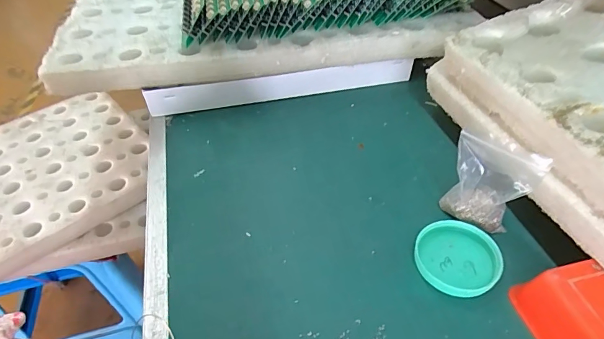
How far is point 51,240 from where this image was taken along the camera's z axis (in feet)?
1.875

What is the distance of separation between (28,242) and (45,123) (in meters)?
0.299

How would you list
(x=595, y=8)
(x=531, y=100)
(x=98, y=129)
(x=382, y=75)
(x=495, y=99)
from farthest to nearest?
(x=98, y=129) → (x=382, y=75) → (x=595, y=8) → (x=495, y=99) → (x=531, y=100)

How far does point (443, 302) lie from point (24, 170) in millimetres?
717

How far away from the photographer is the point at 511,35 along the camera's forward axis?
1.279ft

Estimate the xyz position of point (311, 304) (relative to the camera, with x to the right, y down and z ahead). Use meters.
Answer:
(0.008, 0.109, 0.302)

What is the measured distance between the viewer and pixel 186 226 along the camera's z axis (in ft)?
1.198

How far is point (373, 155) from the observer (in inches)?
17.07

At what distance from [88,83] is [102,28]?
4.02 inches

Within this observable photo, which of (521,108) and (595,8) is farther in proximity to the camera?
(595,8)

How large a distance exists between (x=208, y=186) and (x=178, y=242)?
2.97 inches

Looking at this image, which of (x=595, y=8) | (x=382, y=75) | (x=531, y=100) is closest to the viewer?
(x=531, y=100)

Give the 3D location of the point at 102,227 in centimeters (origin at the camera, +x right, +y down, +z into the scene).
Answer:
(-33.3, 9.7, 62.0)

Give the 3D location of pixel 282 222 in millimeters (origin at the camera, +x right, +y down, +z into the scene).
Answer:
(-19, 51, 362)

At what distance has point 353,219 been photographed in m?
0.359

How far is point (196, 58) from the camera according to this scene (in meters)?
0.444

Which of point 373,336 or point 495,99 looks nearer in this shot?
point 373,336

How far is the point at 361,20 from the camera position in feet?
1.591

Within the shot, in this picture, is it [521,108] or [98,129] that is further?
[98,129]

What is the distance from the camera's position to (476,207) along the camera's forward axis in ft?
1.116

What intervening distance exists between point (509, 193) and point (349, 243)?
0.141 metres

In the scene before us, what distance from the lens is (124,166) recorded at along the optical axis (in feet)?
2.221

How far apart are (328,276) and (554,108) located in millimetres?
222
